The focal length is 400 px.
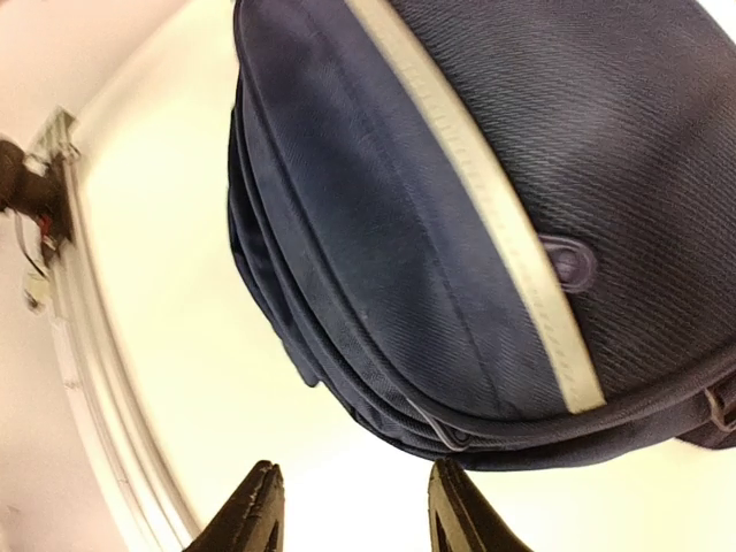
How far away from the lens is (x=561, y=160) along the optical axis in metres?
0.087

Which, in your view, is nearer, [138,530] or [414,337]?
[414,337]

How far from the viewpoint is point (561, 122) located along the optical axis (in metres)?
0.087

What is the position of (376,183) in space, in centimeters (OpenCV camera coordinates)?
(0.5, -2.8, 11.6)

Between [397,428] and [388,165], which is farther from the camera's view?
[397,428]

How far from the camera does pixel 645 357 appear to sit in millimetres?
80

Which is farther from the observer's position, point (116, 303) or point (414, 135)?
point (116, 303)

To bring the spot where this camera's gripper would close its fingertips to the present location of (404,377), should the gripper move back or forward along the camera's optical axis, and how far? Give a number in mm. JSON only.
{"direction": "forward", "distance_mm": 21}

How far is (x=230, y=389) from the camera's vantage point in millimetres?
288

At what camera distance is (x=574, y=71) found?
0.085 m

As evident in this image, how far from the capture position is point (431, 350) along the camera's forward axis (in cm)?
11.1

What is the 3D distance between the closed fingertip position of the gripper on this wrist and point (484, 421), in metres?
0.036

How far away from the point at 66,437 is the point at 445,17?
0.488 m

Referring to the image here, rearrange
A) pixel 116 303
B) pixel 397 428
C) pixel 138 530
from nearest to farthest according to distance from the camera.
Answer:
1. pixel 397 428
2. pixel 138 530
3. pixel 116 303

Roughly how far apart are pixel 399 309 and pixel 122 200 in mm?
412

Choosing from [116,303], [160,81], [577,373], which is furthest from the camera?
[160,81]

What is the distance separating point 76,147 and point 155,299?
36.3 centimetres

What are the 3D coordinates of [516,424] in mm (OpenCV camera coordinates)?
(44, 41, 99)

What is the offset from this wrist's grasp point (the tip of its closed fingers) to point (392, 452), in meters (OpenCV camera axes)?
(0.019, 0.061, 0.143)

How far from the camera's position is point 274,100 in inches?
5.19

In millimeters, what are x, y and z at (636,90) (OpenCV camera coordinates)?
(73, -49, 78)

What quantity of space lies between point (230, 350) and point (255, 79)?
218mm

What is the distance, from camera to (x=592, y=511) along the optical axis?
18.5 cm

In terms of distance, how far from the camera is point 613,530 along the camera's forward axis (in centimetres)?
17.6

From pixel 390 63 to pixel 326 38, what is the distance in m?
0.033

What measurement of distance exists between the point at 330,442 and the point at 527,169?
0.727 feet

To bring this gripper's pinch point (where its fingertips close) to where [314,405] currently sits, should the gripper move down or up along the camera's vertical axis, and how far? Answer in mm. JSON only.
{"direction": "down", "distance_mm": 37}
